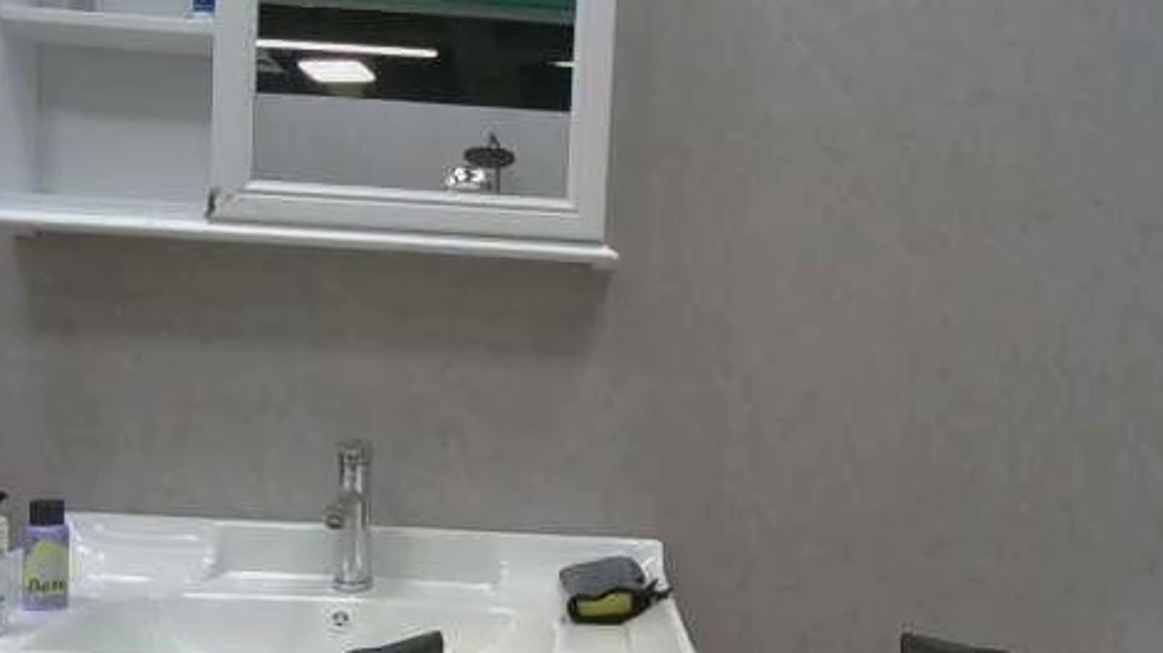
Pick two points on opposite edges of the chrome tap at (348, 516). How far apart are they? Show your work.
Real span ≈ 19.3 cm
Edge pixels: (348, 441), (348, 589)
Apparent span = 589 - 441 = 148 px
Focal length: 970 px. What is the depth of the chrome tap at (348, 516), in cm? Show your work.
Depth = focal length × real span / apparent span = 970 × 19.3 / 148 = 126.5 cm
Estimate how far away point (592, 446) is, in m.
1.31
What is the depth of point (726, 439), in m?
1.32
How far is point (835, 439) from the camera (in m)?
1.33
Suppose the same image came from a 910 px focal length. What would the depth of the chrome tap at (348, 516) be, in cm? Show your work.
Depth = focal length × real span / apparent span = 910 × 19.3 / 148 = 118.7 cm
